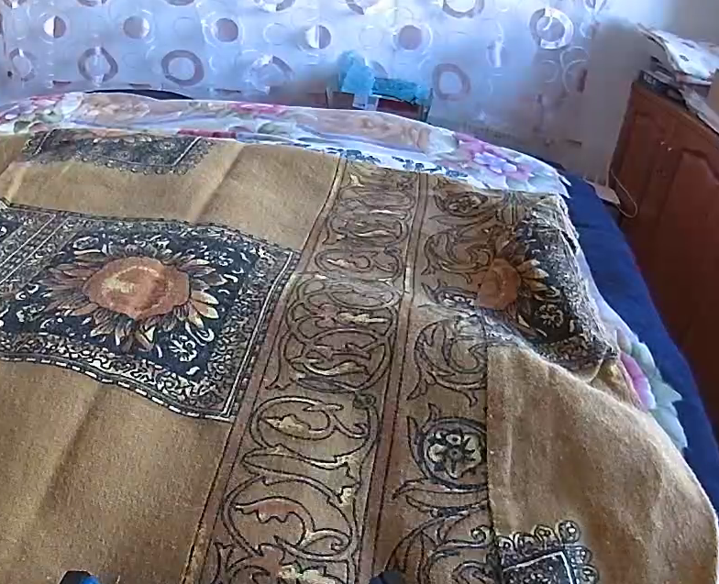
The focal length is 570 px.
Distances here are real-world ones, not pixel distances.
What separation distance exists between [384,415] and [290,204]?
130mm

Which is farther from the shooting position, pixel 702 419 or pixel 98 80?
pixel 98 80

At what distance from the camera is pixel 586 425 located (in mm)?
169

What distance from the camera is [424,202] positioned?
281 mm

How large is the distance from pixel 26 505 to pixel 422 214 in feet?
0.69

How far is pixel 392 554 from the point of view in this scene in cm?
13.4

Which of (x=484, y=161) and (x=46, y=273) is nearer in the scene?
(x=46, y=273)

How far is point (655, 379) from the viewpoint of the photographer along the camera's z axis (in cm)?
74.0

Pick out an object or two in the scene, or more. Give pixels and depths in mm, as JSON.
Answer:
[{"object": "mustard-brown garment", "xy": [101, 441], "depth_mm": 141}]

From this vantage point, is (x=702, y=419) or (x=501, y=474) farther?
(x=702, y=419)

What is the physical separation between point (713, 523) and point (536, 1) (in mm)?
1953

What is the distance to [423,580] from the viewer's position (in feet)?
0.42

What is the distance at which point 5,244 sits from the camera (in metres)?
0.21

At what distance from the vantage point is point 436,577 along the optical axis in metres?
0.13

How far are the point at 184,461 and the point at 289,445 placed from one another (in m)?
0.03

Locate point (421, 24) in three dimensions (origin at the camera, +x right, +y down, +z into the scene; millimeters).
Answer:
(247, -915, 1788)

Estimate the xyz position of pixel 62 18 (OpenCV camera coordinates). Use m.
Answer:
(-0.959, -1.063, 1.707)

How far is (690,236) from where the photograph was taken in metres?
1.45
